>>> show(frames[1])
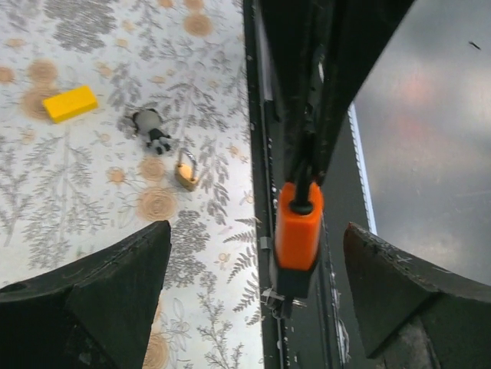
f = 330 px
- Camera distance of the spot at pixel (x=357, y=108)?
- The spot at pixel (x=357, y=108) sits about 461 mm away.
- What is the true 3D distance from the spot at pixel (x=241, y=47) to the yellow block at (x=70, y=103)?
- Roughly 231 mm.
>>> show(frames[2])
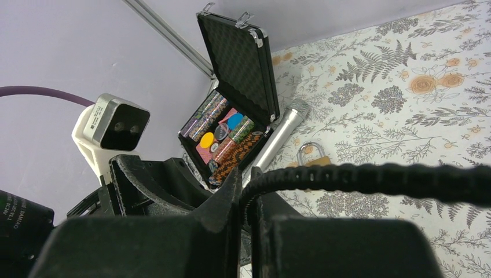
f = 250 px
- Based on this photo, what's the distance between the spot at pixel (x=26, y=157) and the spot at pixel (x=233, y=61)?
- roughly 519 mm
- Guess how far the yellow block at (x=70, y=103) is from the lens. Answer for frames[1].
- About 369 mm.
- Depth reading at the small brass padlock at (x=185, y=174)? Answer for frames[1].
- The camera is 355 mm from the small brass padlock at (x=185, y=174).
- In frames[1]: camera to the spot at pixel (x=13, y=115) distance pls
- The spot at pixel (x=13, y=115) sits about 365 mm away.
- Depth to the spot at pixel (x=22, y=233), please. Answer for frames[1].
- 328 mm or so.
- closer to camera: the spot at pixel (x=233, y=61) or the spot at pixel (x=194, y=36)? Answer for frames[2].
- The spot at pixel (x=233, y=61) is nearer the lens.
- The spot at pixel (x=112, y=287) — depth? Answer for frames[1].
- The camera is 94 mm from the spot at pixel (x=112, y=287).
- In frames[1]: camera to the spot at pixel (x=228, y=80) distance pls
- 435 mm from the camera.
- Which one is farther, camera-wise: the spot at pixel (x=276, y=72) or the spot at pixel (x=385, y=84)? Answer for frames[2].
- Looks like the spot at pixel (x=276, y=72).
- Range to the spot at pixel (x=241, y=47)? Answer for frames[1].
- I'd estimate 459 mm.
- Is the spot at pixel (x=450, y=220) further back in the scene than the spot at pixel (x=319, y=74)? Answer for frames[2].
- no
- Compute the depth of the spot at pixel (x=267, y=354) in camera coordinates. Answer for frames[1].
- Roughly 332 mm from the viewpoint.
